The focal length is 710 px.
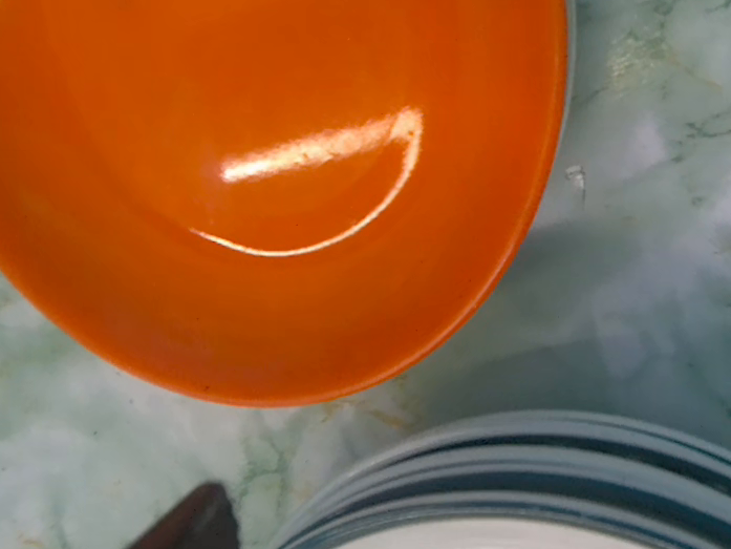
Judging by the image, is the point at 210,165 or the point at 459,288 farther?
the point at 210,165

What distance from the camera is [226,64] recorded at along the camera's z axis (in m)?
0.17

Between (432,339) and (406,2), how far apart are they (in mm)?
65

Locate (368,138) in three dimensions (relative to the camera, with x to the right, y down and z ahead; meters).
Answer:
(0.001, -0.028, 0.160)

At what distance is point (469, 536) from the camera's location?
14.8 centimetres

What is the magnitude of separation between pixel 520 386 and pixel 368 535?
0.05m

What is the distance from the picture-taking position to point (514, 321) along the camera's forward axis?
173 mm

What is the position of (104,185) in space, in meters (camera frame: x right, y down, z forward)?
(-0.058, -0.021, 0.187)

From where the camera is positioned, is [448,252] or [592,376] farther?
[592,376]

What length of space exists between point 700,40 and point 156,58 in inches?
4.80

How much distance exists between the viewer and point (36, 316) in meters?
0.24

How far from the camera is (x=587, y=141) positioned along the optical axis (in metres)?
0.15

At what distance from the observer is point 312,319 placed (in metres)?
0.17

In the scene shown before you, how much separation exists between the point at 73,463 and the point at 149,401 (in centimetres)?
3.6

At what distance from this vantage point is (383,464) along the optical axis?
0.17 metres

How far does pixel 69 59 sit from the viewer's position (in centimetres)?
18.0

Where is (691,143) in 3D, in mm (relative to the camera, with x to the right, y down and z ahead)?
(69, -25, 139)

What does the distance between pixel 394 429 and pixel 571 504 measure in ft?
0.23

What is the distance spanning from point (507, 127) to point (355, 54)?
4.2 cm

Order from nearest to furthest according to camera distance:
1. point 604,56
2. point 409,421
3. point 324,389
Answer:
point 604,56
point 324,389
point 409,421

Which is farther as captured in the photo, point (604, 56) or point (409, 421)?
point (409, 421)

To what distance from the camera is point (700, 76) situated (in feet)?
0.43

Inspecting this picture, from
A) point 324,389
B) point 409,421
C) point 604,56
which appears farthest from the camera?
point 409,421
